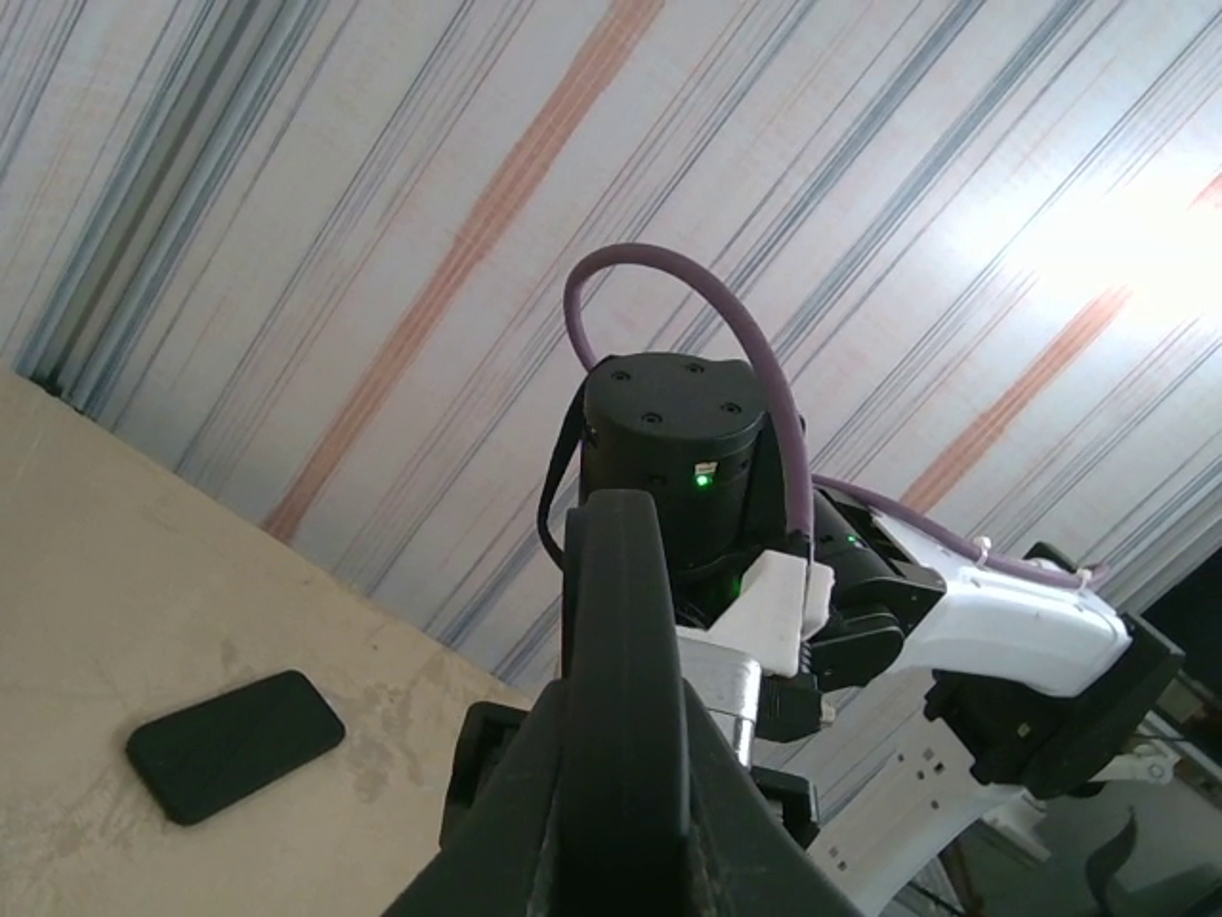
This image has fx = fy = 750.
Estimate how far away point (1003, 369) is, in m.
0.750
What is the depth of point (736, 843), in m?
0.060
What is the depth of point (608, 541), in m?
0.096
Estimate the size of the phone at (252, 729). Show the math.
Real size ≈ 14.4 cm
Edge pixels: (147, 786), (319, 693)
Size in the image = √((319 − 147)² + (786 − 693)²) = 196 px
